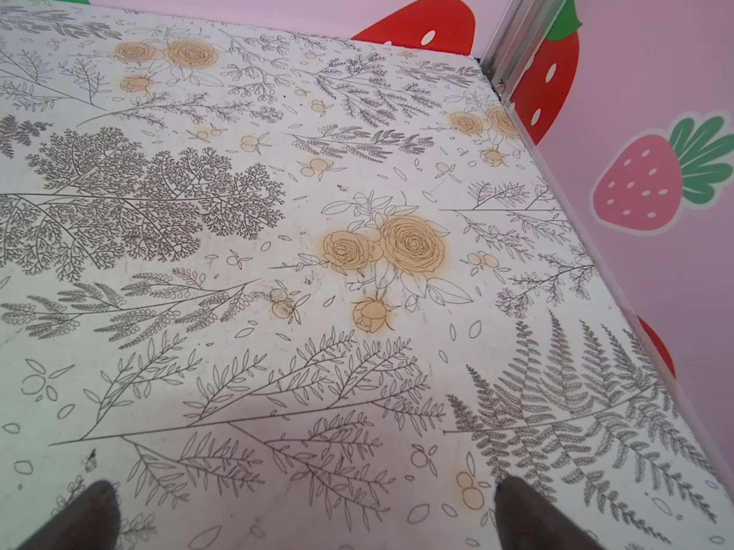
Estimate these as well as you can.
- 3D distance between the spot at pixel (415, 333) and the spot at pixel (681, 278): 206 mm
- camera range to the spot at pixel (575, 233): 290 mm
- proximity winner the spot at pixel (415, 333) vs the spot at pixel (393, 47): the spot at pixel (415, 333)
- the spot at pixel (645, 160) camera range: 321 mm
